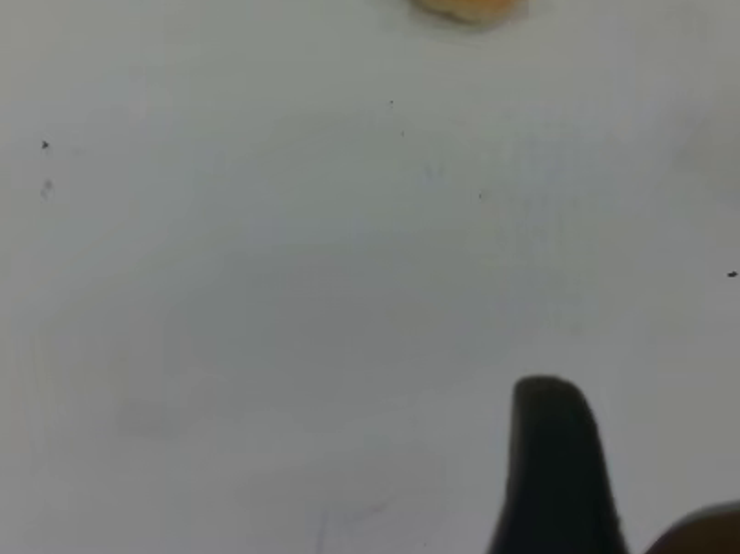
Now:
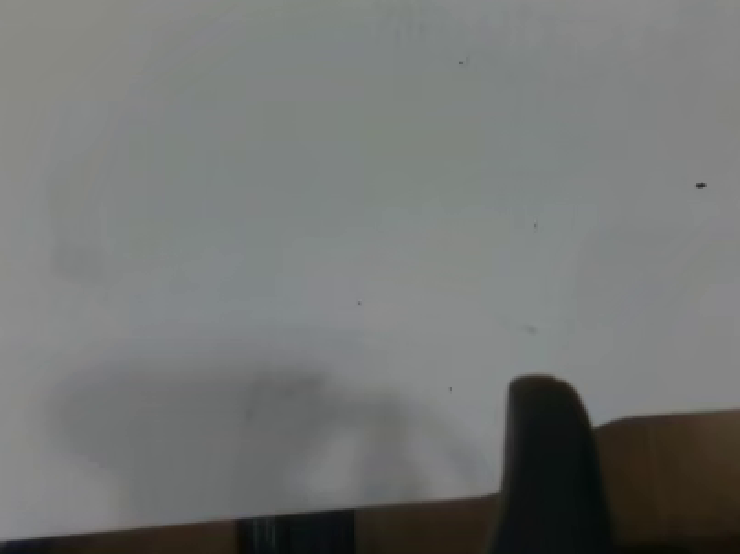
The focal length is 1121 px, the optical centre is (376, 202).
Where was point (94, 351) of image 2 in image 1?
[164, 501]
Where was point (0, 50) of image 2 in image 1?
[66, 240]
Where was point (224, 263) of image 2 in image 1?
[282, 401]
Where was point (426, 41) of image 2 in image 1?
[446, 182]
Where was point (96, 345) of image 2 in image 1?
[165, 495]
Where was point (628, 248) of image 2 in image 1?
[672, 340]
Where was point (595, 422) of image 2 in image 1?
[675, 515]
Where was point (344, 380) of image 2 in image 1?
[411, 501]
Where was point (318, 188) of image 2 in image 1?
[363, 321]
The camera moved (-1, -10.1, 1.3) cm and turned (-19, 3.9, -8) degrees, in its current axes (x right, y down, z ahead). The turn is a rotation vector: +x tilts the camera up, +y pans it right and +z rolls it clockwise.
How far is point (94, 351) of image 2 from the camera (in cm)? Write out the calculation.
Match in image 1: (164, 501)
Lens distortion: small
Corrected for the turn = (164, 501) rotated by (19, -3.9, 8) degrees = (77, 88)
Shift in y = 88 - 351 = -263 px
Pixels from centre = 88 - 202 = -114 px
Depth = (focal length * move down - pixels from centre * move ahead) / shift = (1121 * (-10.1) - (-114) * 1.3) / (-263) = (-11322.1 - (-148.2)) / (-263) = -11173.9 / (-263) = 42.5 cm
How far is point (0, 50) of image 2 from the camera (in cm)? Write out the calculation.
Match in image 1: (66, 240)
Lens distortion: small
Corrected for the turn = (66, 240) rotated by (19, -3.9, 8) degrees = (-12, -198)
Shift in y = -198 - 50 = -248 px
Pixels from centre = -198 - 202 = -400 px
Depth = (focal length * move down - pixels from centre * move ahead) / shift = (1121 * (-10.1) - (-400) * 1.3) / (-248) = (-11322.1 - (-520)) / (-248) = -10802.1 / (-248) = 43.6 cm
